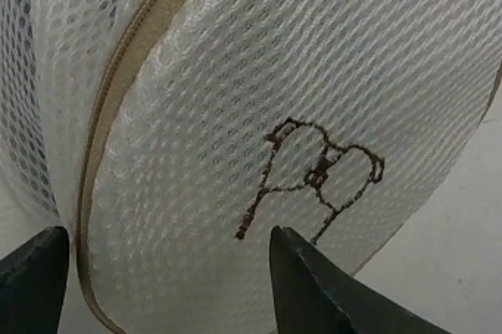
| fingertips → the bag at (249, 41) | 5.3 centimeters |
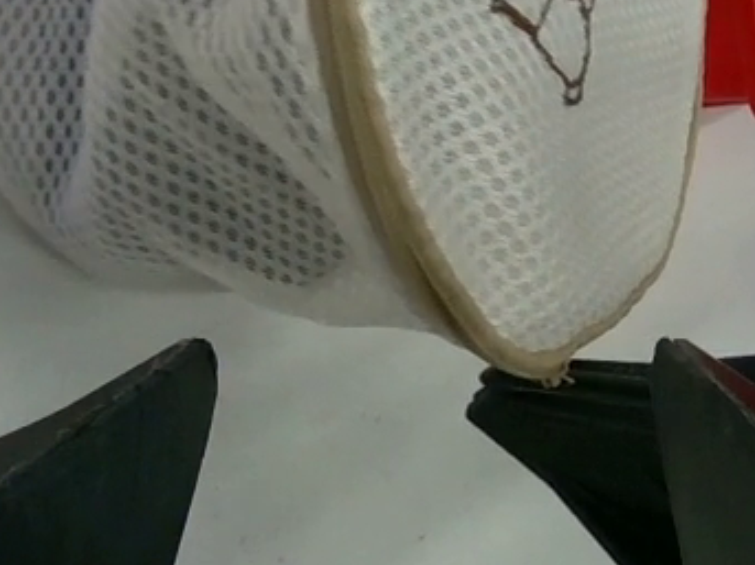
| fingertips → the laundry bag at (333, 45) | 5.4 centimeters |
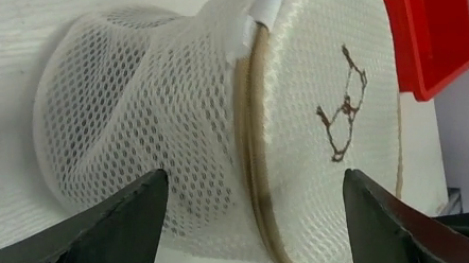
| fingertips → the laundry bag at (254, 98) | 2.7 centimeters |
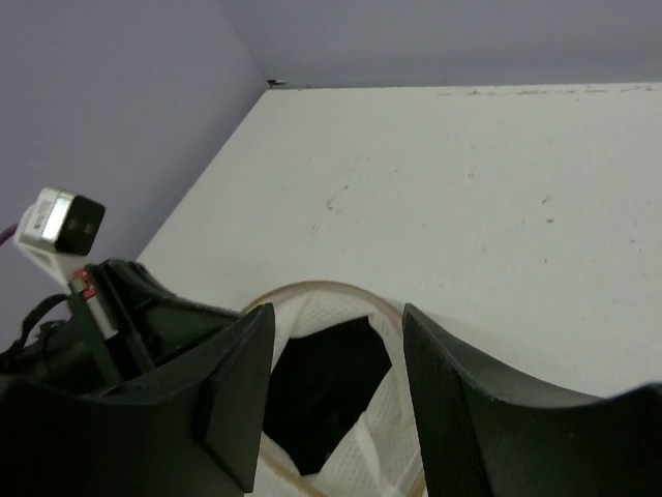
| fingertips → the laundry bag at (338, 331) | 15.5 centimeters |
